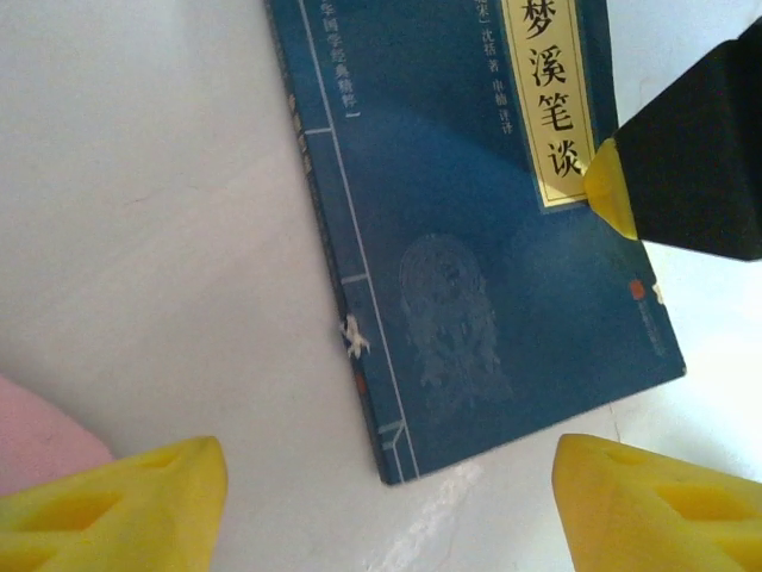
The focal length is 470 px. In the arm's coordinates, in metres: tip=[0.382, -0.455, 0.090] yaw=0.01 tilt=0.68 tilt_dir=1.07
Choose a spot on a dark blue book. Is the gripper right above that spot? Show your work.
Dark blue book: at (501, 315)
Going straight down, the gripper lands at: (319, 417)
Error right in the picture ≈ 0.065 m
Error up in the picture ≈ 0.033 m
Picture right, in the arm's axes = (cos(yaw), sin(yaw)) = (cos(0.01), sin(0.01)) = (1.000, 0.010)
Picture up, in the arm's axes = (-sin(yaw), cos(yaw)) = (-0.010, 1.000)
Move = error right × picture right + error up × picture up = 0.065 × (1.000, 0.010) + 0.033 × (-0.010, 1.000) = (0.065, 0.034) m
Goal = tip + move = (0.382, -0.455) + (0.065, 0.034) = (0.447, -0.421) m
Distance to move = √(0.065² + 0.034²) = 0.073 m
Lined up (within 0.02 m)? 0.073 ≥ 0.02, so no
